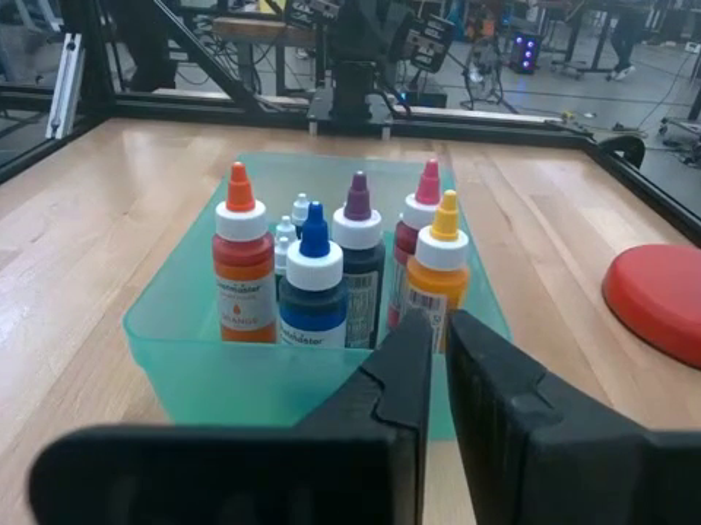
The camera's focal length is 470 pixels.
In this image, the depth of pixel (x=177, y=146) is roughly 625 mm.
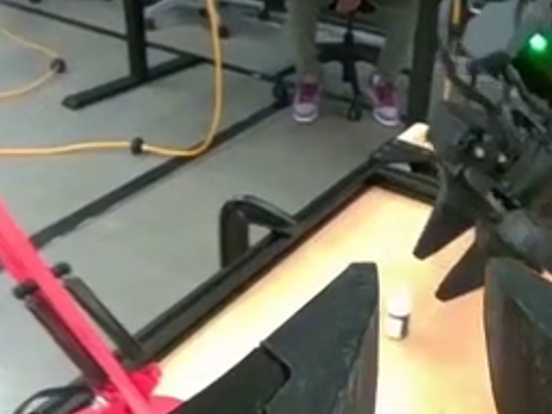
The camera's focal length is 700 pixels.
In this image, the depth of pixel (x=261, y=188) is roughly 2502 mm.
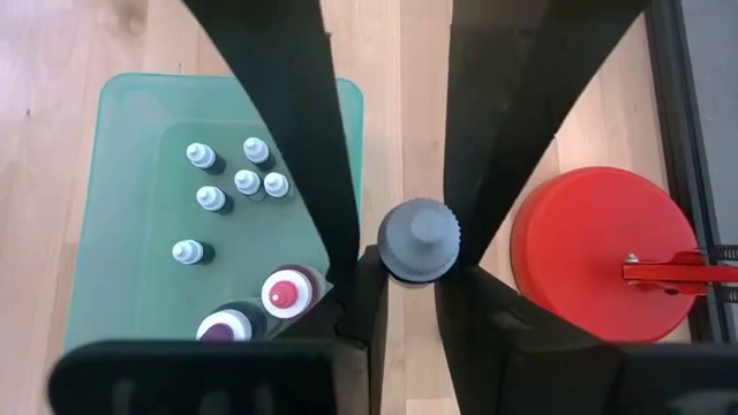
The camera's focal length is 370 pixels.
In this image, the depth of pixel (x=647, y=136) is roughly 343 mm.
